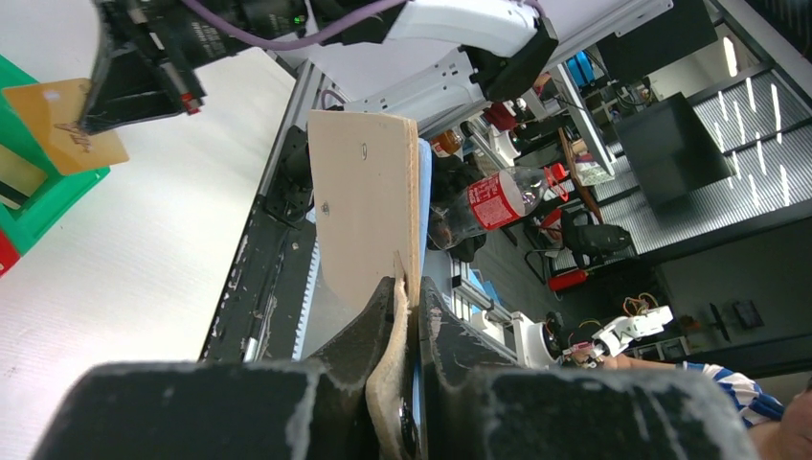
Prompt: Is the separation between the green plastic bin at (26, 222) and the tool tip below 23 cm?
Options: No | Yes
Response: No

